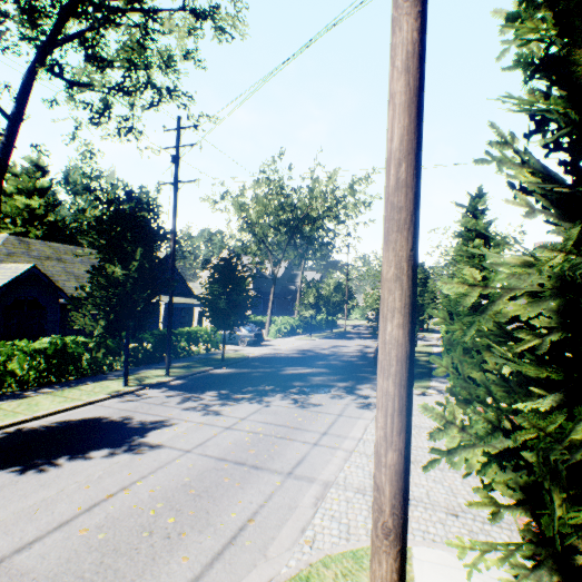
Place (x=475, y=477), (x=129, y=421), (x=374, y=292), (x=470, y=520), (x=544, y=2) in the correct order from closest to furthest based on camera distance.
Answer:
(x=544, y=2) → (x=470, y=520) → (x=475, y=477) → (x=129, y=421) → (x=374, y=292)

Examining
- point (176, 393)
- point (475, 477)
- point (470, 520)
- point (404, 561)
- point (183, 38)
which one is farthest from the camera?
point (183, 38)

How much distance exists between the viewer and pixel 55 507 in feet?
20.7

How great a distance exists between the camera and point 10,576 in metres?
4.77

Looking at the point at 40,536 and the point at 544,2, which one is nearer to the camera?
the point at 544,2

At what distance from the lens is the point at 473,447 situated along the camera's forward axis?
3.21 metres

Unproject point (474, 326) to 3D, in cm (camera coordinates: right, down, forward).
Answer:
(178, 35, 337)

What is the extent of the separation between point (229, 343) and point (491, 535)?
26248mm

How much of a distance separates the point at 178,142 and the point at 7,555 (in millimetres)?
15859

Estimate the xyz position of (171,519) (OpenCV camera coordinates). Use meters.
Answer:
(-2.00, 3.86, 6.02)

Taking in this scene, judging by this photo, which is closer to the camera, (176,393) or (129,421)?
(129,421)

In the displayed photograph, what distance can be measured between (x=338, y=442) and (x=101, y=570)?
19.7 ft

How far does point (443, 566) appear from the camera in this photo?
4880 mm

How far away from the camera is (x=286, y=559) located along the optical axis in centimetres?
511

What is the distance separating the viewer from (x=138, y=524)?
5.87 meters

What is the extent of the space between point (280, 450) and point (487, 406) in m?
6.47

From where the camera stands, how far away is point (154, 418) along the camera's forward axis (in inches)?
434

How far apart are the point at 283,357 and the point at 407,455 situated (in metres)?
21.9

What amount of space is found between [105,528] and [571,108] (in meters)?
8.35

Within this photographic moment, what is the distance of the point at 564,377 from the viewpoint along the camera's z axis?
325 centimetres

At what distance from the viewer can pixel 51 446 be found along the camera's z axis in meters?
8.85

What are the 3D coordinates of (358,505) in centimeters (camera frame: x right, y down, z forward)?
(126, 398, 645)

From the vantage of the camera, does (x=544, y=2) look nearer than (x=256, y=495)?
Yes
